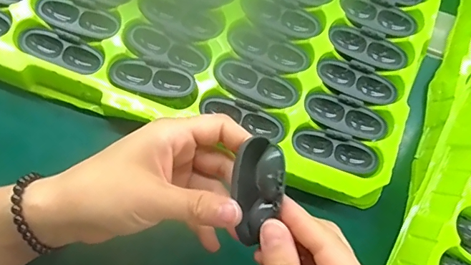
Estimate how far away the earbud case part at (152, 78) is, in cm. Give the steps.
Endpoints: (108, 70), (194, 90)
True size ~ 6.8 cm
Size in the image = sqrt((194 - 108)**2 + (90 - 70)**2) = 88 px
Focal length ~ 430 px
Distance from the camera = focal length * true size / size in the image = 430 * 6.8 / 88 = 33.2 cm
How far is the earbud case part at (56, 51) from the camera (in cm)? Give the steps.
Endpoints: (20, 35), (101, 66)
True size ~ 6.8 cm
Size in the image = sqrt((101 - 20)**2 + (66 - 35)**2) = 87 px
Distance from the camera = focal length * true size / size in the image = 430 * 6.8 / 87 = 33.6 cm
